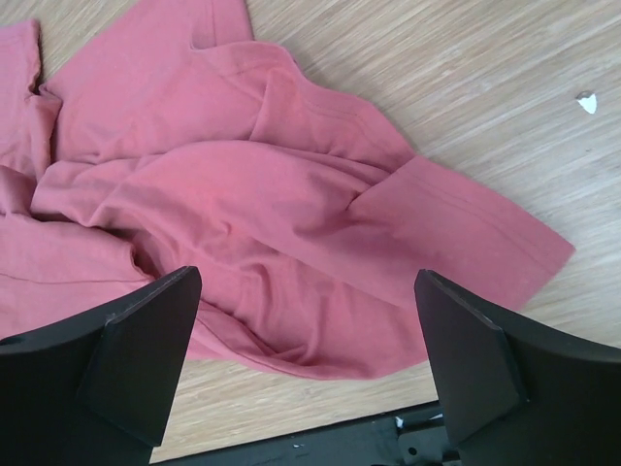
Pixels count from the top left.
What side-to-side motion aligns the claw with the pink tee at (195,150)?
92 mm to the left, approximately.
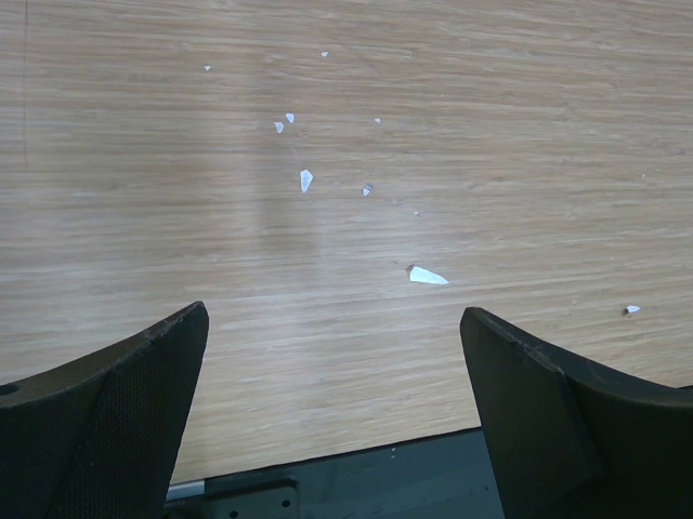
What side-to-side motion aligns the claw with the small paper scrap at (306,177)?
25 mm to the left, approximately.
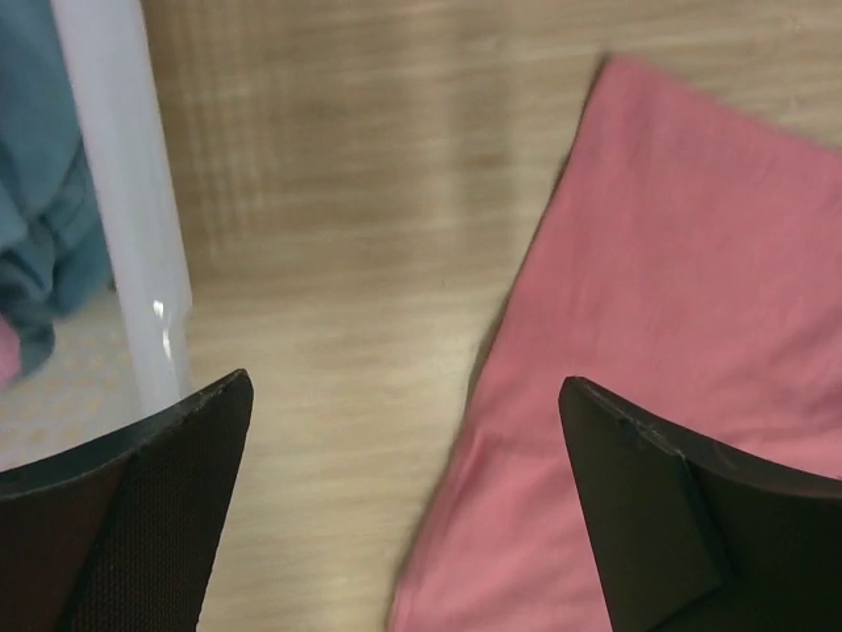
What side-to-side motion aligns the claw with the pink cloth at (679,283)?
124 mm to the right, approximately.
